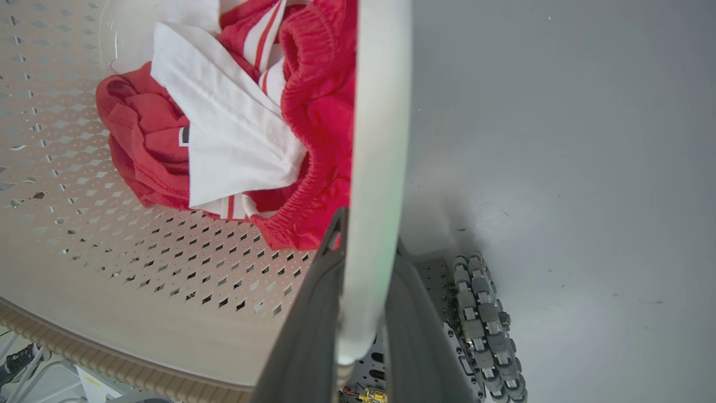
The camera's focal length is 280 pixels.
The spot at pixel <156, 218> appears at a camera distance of 25.4 cm.
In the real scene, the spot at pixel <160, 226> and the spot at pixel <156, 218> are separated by 1.1 cm, point to point.
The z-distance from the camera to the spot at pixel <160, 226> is 24.9 cm.
